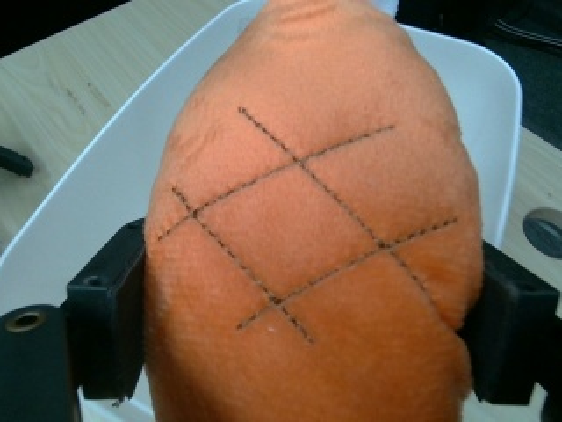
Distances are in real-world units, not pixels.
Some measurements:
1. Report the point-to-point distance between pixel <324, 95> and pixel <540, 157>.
15.5 inches.
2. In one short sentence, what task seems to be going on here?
A gripper seems to be handling a soft orange toy over a white tub.
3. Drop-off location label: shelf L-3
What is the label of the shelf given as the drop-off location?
L-3
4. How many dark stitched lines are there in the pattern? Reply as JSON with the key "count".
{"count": 4}
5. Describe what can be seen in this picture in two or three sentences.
A soft, fuzzy orange toy with crisscrossing dark stitching fills the middle of the view, between black gripper jaws. Behind it is a white tub resting on a light wood-look surface.
